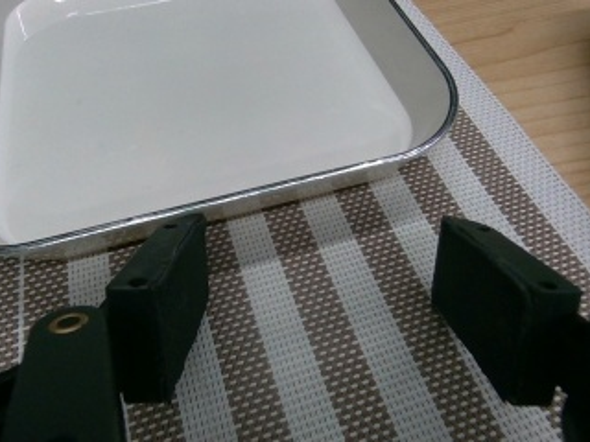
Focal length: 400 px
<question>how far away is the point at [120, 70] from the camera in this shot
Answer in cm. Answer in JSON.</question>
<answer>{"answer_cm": 14.8}</answer>
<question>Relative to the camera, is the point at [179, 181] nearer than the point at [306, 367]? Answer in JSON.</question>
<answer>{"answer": false}</answer>
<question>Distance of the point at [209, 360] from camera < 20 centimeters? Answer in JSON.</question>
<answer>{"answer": true}</answer>
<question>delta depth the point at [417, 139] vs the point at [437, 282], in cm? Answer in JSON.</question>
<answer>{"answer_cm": 3.1}</answer>
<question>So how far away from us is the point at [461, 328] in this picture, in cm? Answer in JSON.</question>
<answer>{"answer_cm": 8.0}</answer>
